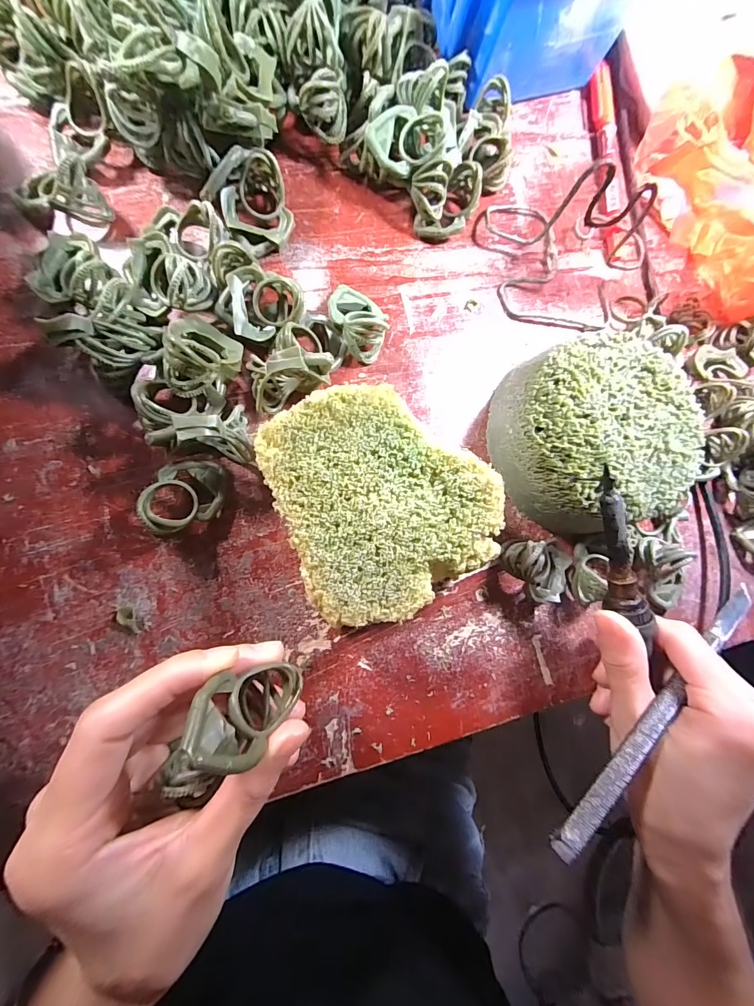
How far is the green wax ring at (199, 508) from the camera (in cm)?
16.9
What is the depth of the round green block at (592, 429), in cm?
20.9
